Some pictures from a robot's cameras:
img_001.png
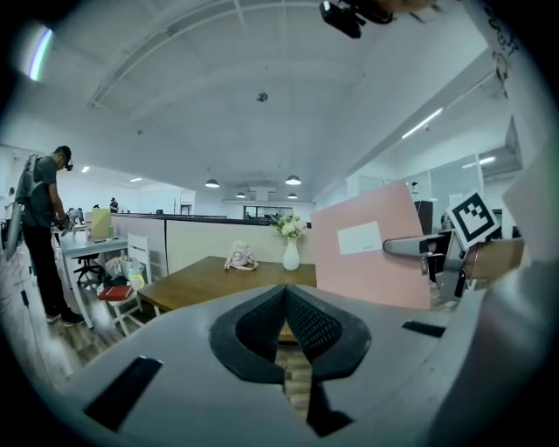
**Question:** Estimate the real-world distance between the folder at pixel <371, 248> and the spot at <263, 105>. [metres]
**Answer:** Somewhere around 3.34 meters.

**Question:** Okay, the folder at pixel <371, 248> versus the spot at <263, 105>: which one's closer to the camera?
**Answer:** Should be the folder at pixel <371, 248>.

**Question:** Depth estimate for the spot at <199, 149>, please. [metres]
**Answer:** Maybe 3.69 meters.

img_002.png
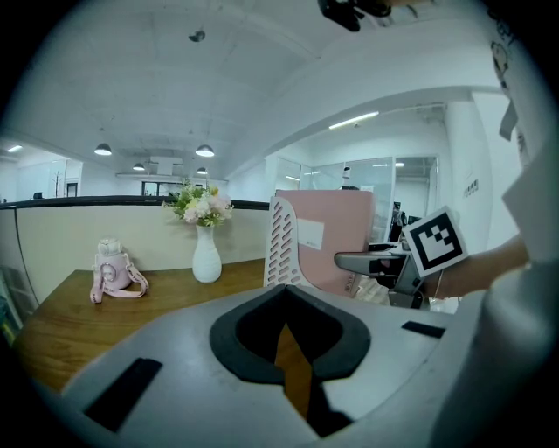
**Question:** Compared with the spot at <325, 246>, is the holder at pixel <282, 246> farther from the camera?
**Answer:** yes

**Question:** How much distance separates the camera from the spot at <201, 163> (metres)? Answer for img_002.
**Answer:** 4.92 meters, roughly.

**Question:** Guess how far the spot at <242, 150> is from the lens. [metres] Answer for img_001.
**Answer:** That's 3.94 meters.

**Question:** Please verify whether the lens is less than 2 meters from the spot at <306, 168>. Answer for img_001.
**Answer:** no

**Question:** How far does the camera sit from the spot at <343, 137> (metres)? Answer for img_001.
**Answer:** Somewhere near 2.65 meters.

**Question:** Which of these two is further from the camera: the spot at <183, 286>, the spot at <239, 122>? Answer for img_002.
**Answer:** The spot at <239, 122>, it's more distant.

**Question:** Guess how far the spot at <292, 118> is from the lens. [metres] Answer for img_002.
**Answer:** I'd estimate 1.88 meters.

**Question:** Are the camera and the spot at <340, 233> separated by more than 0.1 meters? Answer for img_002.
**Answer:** yes

